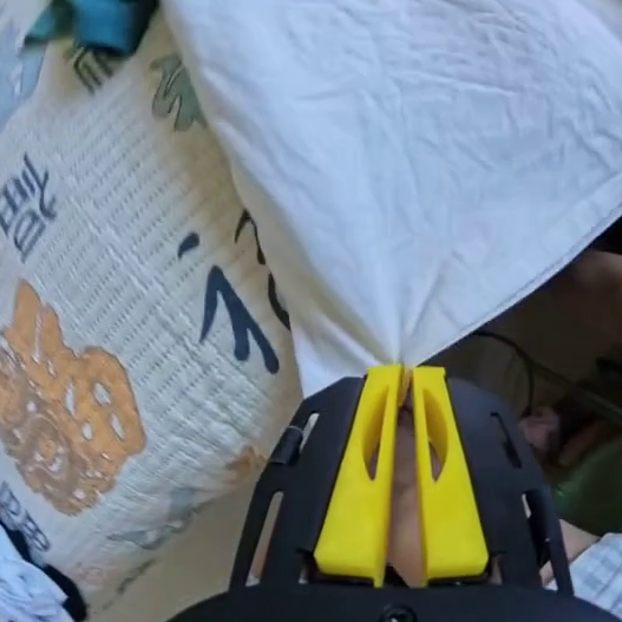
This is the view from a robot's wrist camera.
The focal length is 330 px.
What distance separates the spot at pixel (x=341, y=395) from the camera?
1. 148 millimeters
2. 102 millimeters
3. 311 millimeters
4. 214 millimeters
2.
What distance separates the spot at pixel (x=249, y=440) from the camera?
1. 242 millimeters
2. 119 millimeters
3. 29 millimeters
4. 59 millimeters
1.
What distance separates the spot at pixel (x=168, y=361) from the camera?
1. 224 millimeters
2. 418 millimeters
1.
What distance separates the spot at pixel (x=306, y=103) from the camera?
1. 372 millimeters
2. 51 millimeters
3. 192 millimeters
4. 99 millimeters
3.
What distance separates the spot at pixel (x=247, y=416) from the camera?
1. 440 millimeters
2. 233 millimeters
2.
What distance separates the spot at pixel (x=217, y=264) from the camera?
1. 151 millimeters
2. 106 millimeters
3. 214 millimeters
3.
